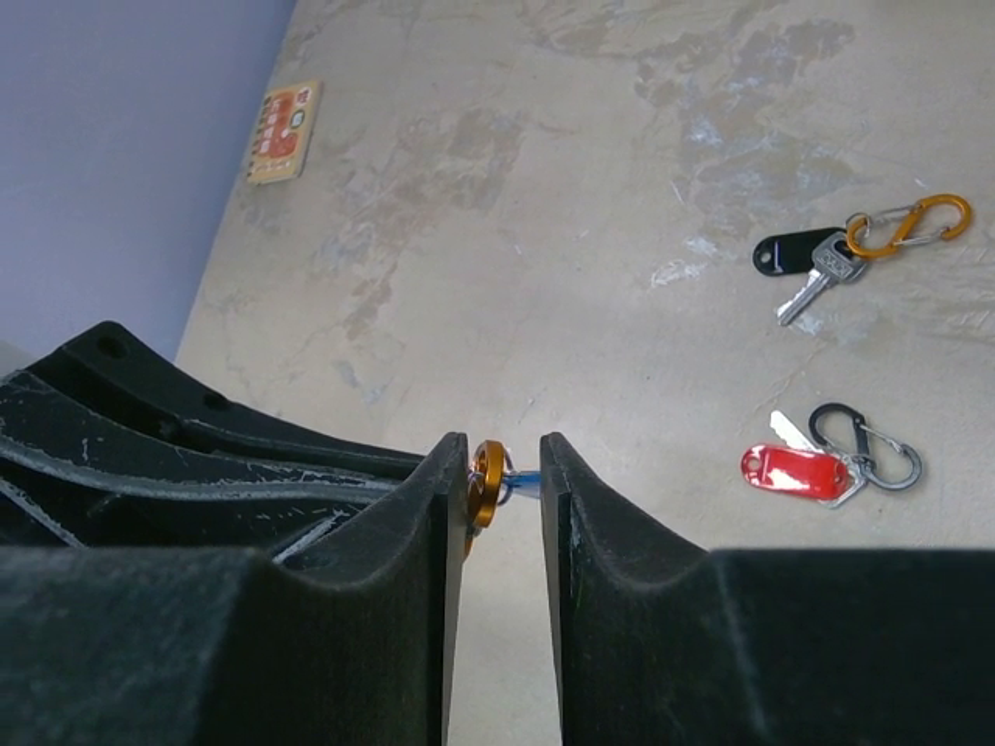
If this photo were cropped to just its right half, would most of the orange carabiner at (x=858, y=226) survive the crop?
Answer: Yes.
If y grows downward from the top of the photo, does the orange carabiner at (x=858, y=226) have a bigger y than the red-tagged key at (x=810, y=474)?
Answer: No.
